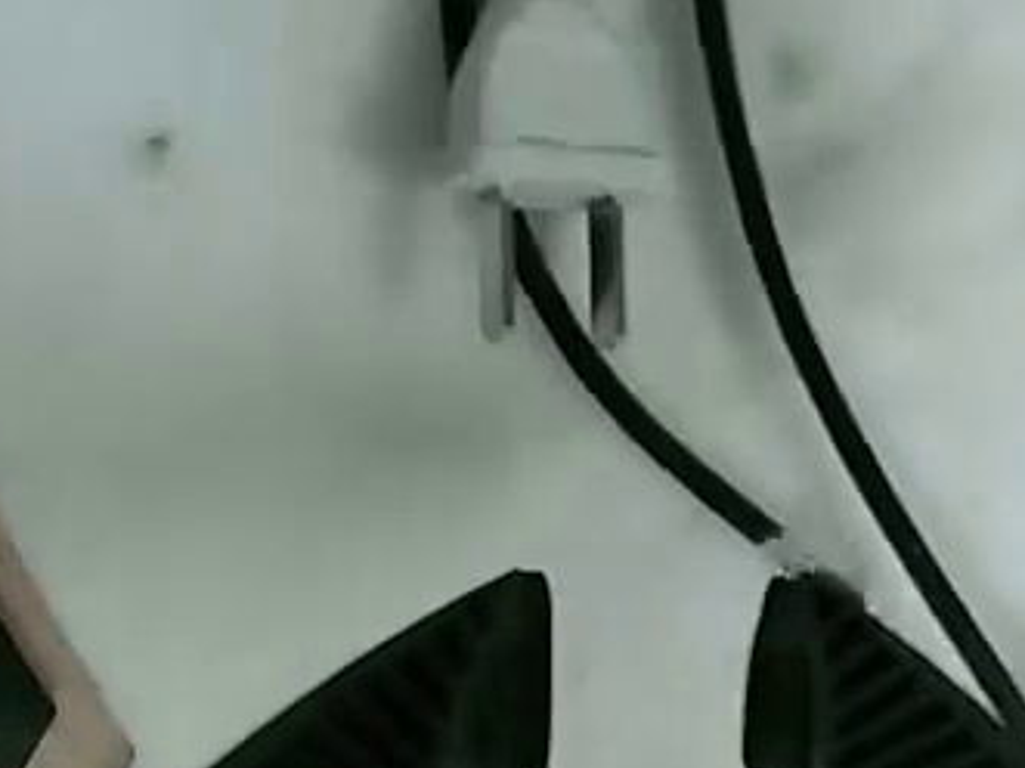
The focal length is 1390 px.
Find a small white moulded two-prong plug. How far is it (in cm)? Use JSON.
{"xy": [549, 109], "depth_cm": 14.7}
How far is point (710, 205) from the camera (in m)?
0.161
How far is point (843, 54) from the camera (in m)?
0.159
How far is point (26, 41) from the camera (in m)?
0.159
